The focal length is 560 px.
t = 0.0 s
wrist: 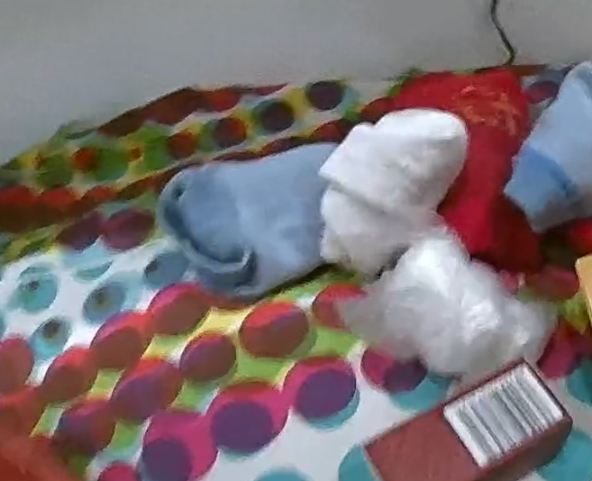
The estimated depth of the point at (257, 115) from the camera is 0.333 m.
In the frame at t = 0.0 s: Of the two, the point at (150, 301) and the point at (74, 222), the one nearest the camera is the point at (150, 301).
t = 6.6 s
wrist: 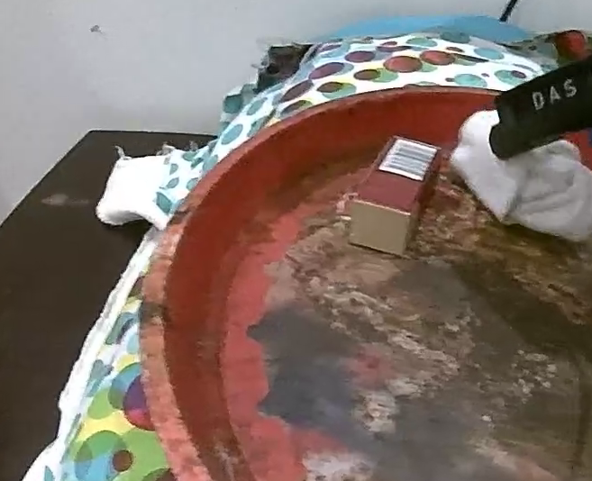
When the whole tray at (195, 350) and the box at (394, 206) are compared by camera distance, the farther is the box.
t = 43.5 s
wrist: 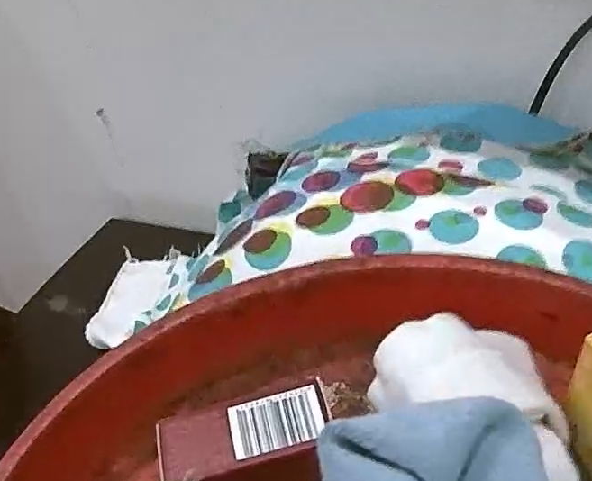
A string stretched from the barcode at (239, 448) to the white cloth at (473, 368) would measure 0.082 m.
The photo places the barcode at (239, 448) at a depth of 0.174 m.
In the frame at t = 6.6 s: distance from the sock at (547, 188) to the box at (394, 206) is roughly 0.080 m
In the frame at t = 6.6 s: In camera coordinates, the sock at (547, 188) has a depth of 0.259 m.
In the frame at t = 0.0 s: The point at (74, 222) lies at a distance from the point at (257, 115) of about 0.123 m.
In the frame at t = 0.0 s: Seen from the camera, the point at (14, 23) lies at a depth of 0.272 m.
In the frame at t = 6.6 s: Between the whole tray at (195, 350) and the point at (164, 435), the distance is 0.061 m.
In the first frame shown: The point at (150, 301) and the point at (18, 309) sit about 0.082 m from each other.
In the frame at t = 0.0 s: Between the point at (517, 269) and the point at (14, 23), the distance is 0.299 m.
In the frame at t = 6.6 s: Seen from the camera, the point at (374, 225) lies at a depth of 0.265 m.
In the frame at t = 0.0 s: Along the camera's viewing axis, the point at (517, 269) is 0.223 m out.
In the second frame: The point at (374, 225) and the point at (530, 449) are 0.127 m apart.
